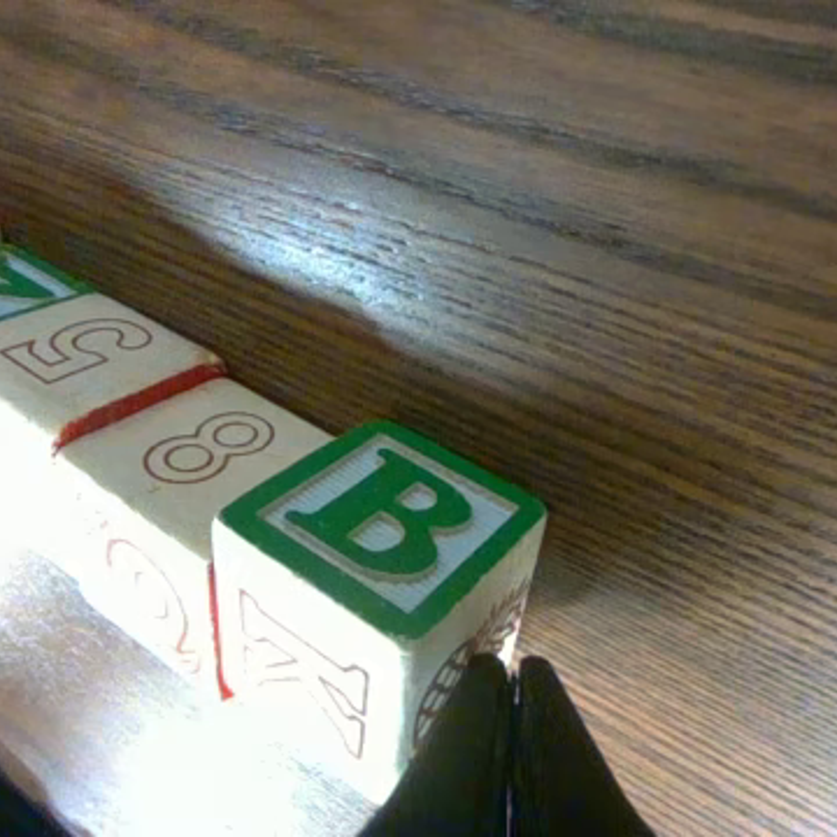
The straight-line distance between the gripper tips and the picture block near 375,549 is 3 centimetres.
